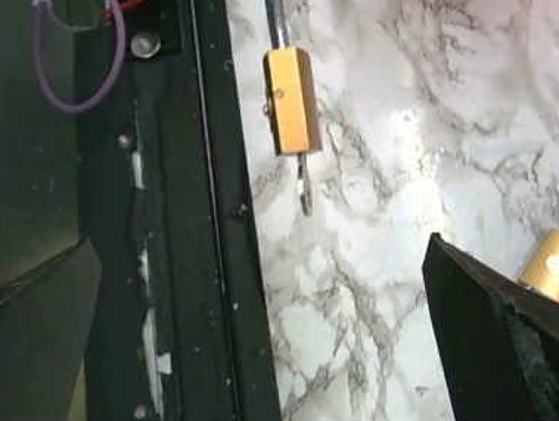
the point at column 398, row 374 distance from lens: 17.5 inches.
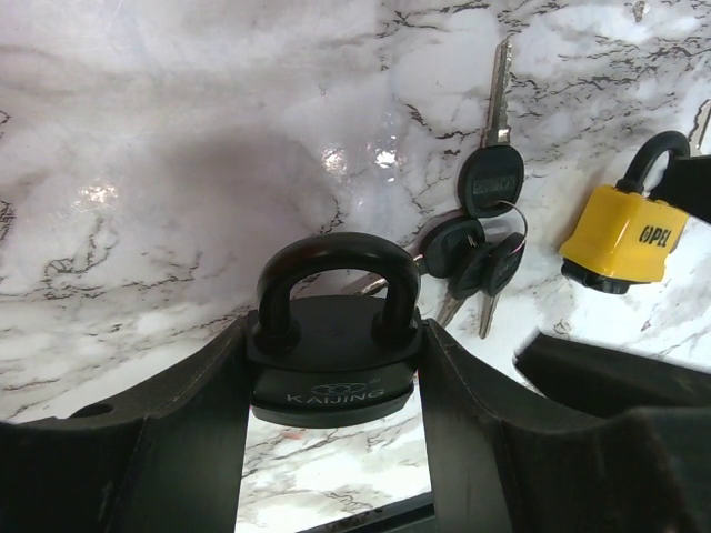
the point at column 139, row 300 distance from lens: 6.1 inches.
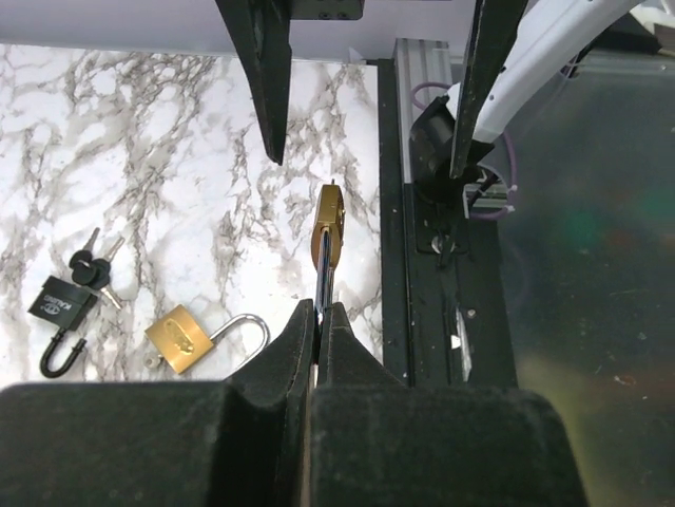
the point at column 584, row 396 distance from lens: 19.0 inches.
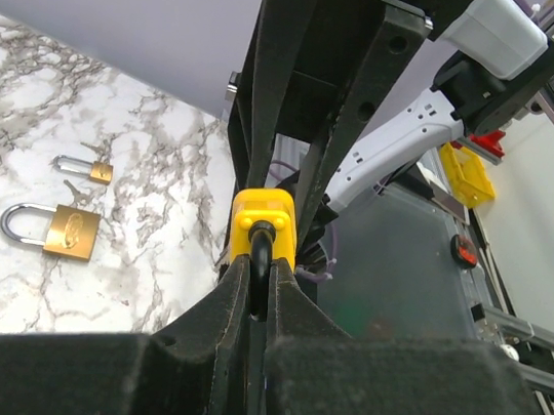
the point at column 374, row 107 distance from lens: 7.7 inches.
